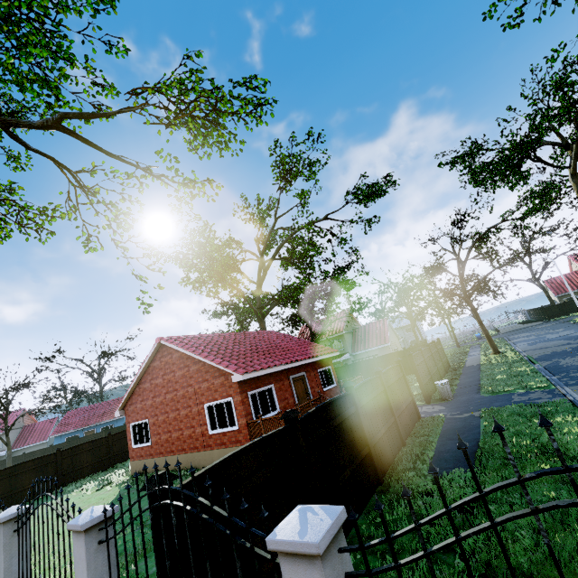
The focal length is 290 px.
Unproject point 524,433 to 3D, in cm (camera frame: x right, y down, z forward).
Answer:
(667, 408, 820)

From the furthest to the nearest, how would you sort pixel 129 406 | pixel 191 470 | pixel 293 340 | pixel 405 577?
pixel 293 340 → pixel 129 406 → pixel 405 577 → pixel 191 470

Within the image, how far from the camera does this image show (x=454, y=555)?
4562 millimetres

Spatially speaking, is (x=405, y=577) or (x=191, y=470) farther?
(x=405, y=577)

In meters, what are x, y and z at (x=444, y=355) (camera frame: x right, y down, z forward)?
(13.37, 5.70, 24.80)

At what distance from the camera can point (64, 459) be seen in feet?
66.2

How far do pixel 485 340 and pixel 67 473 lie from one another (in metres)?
49.7

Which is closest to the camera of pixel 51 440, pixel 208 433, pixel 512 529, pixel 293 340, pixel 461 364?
pixel 512 529

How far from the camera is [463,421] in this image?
10.6 m

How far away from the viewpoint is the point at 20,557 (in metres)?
5.01

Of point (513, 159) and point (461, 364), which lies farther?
point (513, 159)

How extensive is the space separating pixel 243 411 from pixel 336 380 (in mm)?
9744

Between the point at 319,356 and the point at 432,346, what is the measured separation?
8.93 metres

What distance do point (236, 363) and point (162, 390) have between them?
5605 mm

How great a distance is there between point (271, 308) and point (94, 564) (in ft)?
96.1

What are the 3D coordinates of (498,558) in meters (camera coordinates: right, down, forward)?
(3.08, 3.95, 4.24)

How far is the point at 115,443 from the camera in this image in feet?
75.2

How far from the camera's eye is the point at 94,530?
11.6ft

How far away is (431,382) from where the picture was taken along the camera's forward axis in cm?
1664

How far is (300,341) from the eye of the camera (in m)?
21.8

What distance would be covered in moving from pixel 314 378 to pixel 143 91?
718 inches

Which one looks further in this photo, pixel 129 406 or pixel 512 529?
pixel 129 406

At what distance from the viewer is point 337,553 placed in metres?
1.97
